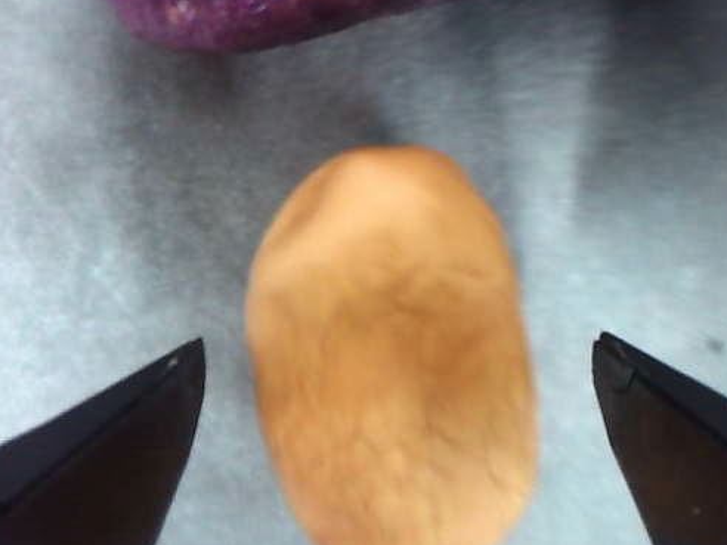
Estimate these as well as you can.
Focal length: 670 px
How much distance separates the camera from the potato at <390, 362>? Answer in a sentence. Answer: I'd estimate 11.9cm.
teleop check: sideways distance from claw to the potato at <390, 362>? Tell me briefly. Answer: Should be 0.2cm left.
